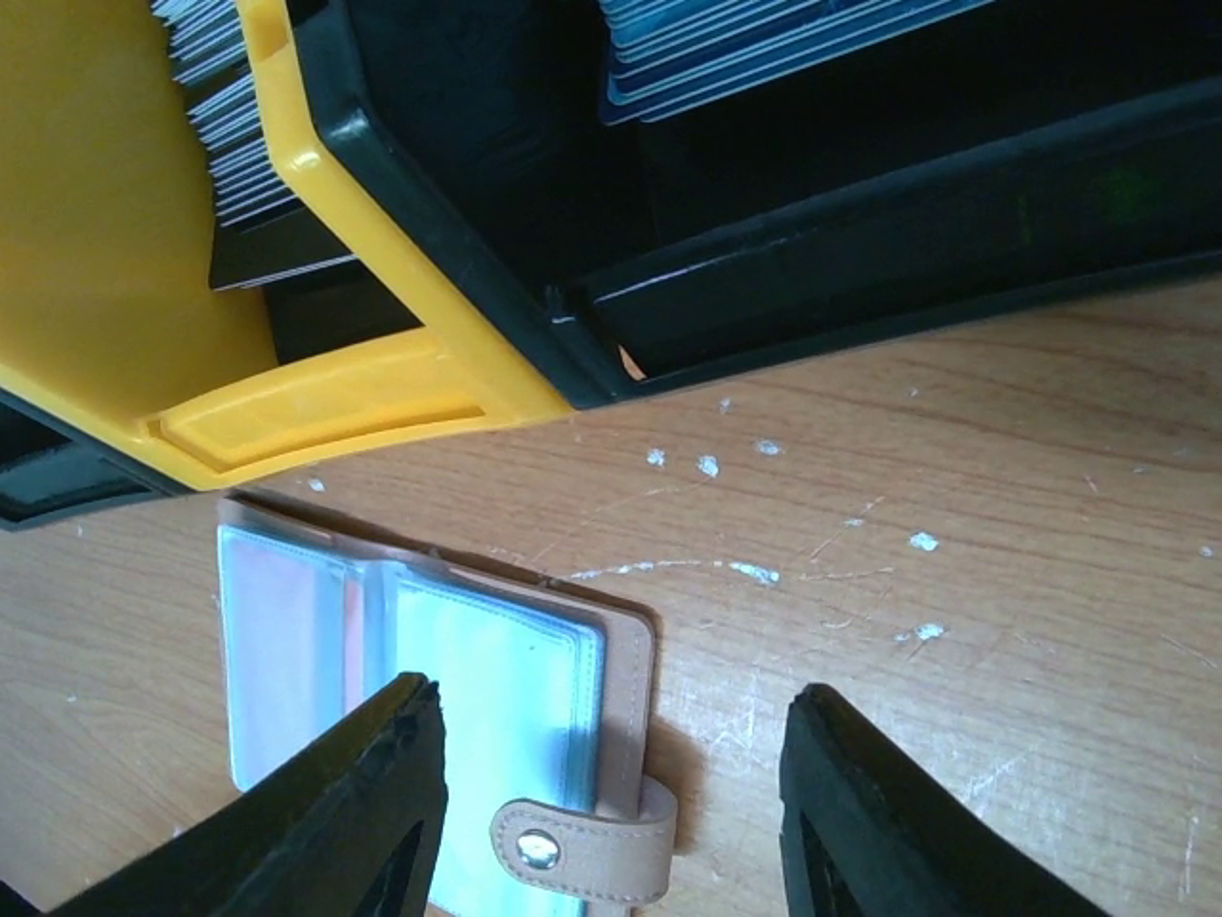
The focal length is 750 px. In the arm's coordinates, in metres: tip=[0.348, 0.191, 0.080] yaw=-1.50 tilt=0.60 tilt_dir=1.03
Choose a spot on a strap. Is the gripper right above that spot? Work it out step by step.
Strap: pixel (592, 858)
Going straight down, the gripper lands at: (788, 566)
Error right in the image ≈ -0.036 m
Error up in the image ≈ -0.066 m
Image right, in the arm's axes = (cos(yaw), sin(yaw)) = (cos(-1.50), sin(-1.50)) = (0.071, -0.997)
Image up, in the arm's axes = (-sin(yaw), cos(yaw)) = (0.997, 0.071)
Move = error right × image right + error up × image up = -0.036 × (0.071, -0.997) + (-0.066) × (0.997, 0.071) = (-0.068, 0.031) m
Goal = tip + move = (0.348, 0.191) + (-0.068, 0.031) = (0.280, 0.222) m
Length of the move = √((-0.068)² + 0.031²) = 0.075 m
Lined up (within 0.02 m)? 0.075 ≥ 0.02, so no
